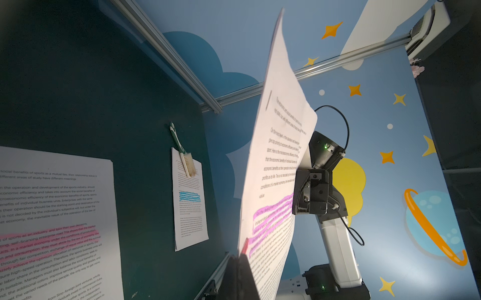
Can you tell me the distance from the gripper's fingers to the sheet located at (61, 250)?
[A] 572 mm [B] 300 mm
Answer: [B]
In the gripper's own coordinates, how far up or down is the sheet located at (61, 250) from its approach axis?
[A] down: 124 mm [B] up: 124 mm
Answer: [A]
